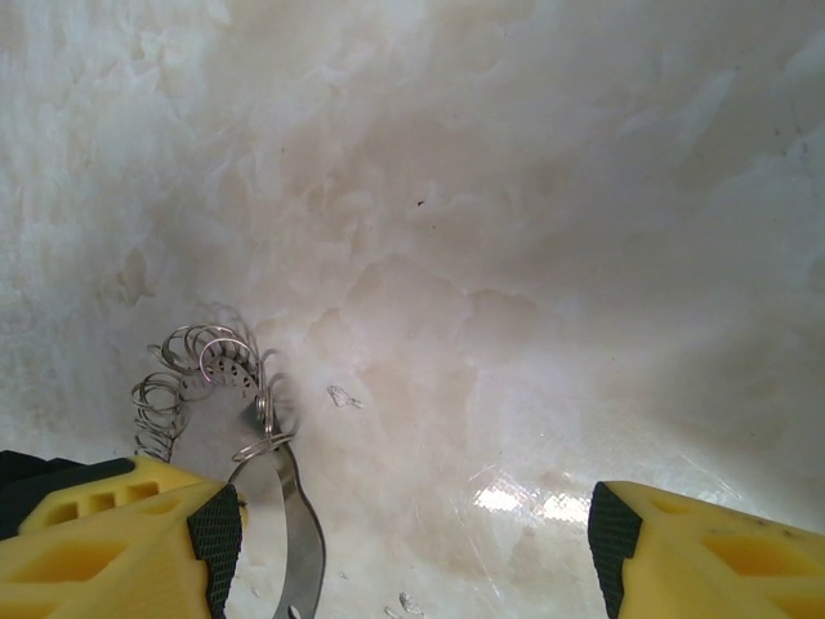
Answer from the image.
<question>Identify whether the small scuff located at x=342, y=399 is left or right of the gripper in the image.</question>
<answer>left</answer>
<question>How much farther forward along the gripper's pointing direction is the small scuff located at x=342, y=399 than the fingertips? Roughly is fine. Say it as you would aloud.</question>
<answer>eight centimetres</answer>
